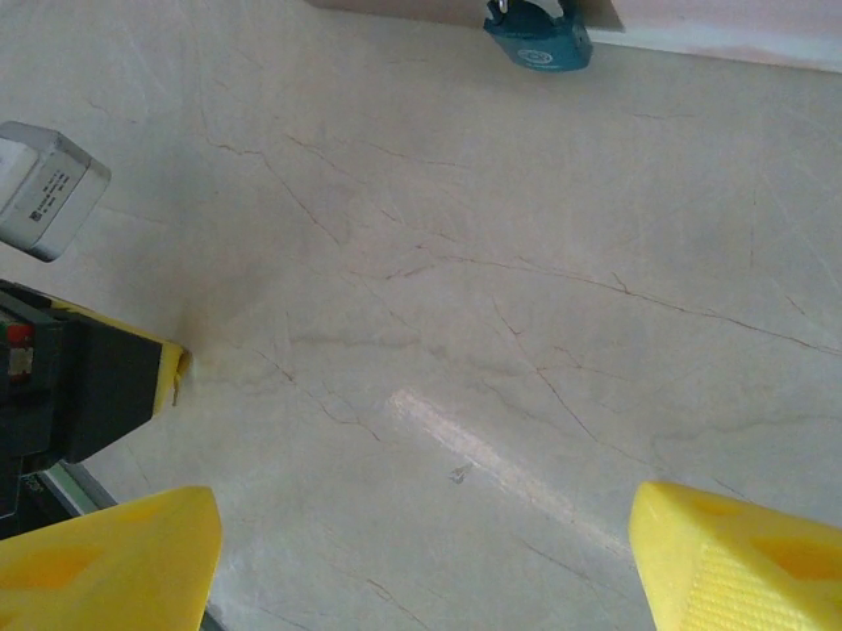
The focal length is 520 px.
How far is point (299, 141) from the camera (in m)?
0.221
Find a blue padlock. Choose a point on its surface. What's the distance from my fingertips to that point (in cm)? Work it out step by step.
Where the fingertips would meet: at (423, 512), depth ≈ 9.3 cm
Blue padlock: at (537, 37), depth ≈ 13.3 cm
Forward = object depth − fingertip depth = 13.3 − 9.3 = 4.0 cm
Right of the fingertips ≈ 3.0 cm
Down from the fingertips ≈ -10.8 cm
Distance = √(forward² + right² + down²) = √(4.0² + 3.0² + (-10.8)²) = 11.9 cm
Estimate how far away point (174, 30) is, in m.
0.250
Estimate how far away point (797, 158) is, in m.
0.140
